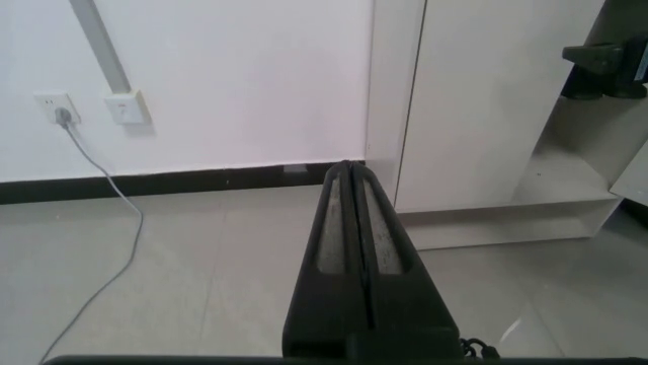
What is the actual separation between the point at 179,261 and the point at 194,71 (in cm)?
36.8

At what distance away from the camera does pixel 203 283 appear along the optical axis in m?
0.621

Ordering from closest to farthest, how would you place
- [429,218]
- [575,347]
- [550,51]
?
1. [550,51]
2. [575,347]
3. [429,218]

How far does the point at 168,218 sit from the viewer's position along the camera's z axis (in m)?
0.735

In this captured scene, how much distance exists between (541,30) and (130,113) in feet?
2.252

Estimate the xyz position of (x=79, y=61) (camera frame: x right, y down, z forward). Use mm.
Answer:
(-435, -229, 601)

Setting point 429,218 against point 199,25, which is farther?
point 429,218

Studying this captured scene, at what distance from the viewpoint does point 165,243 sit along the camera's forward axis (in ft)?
2.256

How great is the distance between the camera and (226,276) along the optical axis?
631 mm

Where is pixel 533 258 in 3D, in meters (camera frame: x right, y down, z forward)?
(0.426, 0.141, 0.655)

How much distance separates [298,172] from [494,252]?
0.453 metres

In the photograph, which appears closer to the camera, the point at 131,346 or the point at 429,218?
the point at 131,346

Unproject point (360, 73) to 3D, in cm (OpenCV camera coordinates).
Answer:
(8.1, -22.5, 65.4)

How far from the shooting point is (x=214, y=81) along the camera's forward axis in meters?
0.643

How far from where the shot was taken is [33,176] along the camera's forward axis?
73.8 centimetres

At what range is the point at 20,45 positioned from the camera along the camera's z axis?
0.579 meters

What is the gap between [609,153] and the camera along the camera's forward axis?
594 millimetres

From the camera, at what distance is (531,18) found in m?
0.390

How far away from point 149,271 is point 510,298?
0.676 meters

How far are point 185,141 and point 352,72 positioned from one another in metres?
0.380

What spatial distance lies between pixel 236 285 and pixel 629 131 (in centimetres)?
73.4

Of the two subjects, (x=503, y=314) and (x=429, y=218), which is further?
(x=429, y=218)

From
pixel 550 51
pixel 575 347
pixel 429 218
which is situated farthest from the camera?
pixel 429 218
